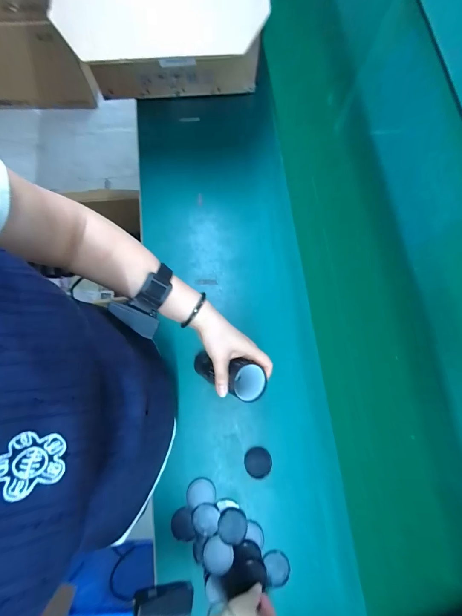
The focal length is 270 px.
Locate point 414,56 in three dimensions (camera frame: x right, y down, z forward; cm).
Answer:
(74.6, -102.5, 110.3)

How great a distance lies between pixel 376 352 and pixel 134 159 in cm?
168.8

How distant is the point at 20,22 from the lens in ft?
3.887

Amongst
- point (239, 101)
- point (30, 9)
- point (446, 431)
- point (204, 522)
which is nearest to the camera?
point (204, 522)

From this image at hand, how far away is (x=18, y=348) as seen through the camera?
0.156m

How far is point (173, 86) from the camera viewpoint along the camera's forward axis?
0.668 m

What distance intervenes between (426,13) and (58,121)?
179.8 cm

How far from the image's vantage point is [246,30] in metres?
0.605

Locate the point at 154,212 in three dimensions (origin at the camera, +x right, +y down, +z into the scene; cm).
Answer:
(-20.6, -25.8, 73.5)

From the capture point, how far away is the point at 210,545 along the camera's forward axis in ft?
1.526

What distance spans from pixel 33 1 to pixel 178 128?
1127 mm

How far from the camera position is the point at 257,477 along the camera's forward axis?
49.1 centimetres

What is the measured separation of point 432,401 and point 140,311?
622mm

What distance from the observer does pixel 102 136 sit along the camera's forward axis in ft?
5.237

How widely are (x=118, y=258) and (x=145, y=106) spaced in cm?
58.5

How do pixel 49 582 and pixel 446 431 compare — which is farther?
pixel 446 431

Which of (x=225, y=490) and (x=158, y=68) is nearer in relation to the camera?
(x=225, y=490)

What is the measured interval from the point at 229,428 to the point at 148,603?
0.829 ft

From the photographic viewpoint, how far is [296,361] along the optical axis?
0.687m

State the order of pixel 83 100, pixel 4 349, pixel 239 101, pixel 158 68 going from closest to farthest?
pixel 4 349
pixel 158 68
pixel 239 101
pixel 83 100

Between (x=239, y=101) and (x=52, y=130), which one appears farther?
(x=52, y=130)

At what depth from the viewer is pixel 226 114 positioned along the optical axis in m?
0.704

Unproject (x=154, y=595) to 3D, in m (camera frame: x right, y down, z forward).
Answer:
(-0.093, 0.349, 0.329)
